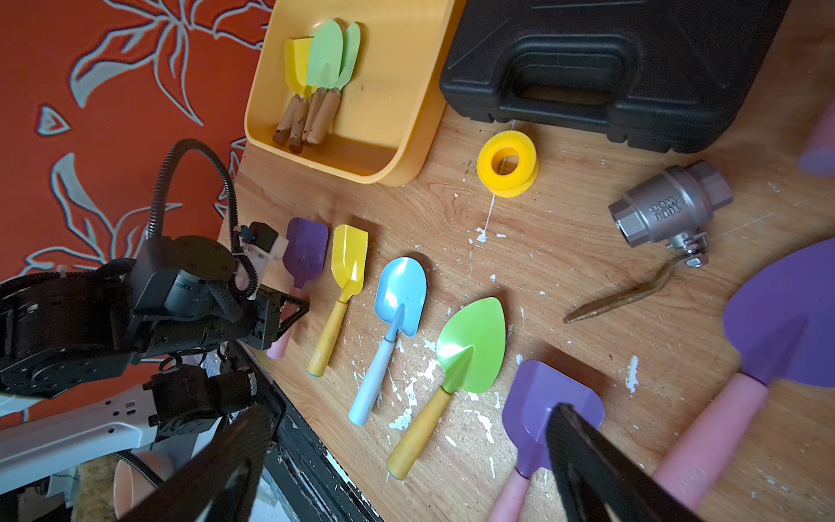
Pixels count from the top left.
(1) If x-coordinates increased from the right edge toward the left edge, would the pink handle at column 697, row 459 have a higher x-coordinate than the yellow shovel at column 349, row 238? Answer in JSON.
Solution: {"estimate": "no"}
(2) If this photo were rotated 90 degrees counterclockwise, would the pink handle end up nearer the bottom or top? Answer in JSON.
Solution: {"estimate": "top"}
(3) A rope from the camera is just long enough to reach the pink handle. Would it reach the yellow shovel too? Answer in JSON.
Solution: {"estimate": "no"}
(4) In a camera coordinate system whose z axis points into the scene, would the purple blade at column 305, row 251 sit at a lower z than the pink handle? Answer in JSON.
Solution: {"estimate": "no"}
